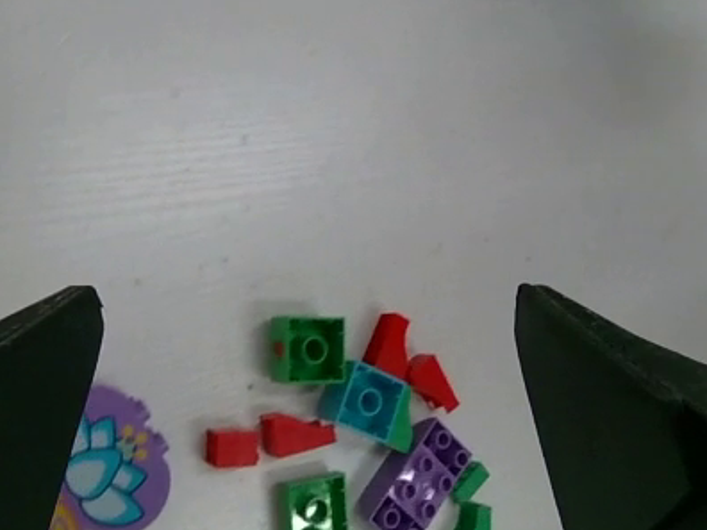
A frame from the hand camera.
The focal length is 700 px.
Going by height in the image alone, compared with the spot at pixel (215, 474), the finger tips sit higher.
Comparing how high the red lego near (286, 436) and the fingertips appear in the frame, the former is lower.
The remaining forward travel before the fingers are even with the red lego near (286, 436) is 4.8 cm.
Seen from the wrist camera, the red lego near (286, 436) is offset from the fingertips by 1.5 cm to the left.
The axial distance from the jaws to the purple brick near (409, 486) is 3.7 cm.
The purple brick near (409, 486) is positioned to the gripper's right.
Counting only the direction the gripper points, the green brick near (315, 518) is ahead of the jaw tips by 2.0 cm.
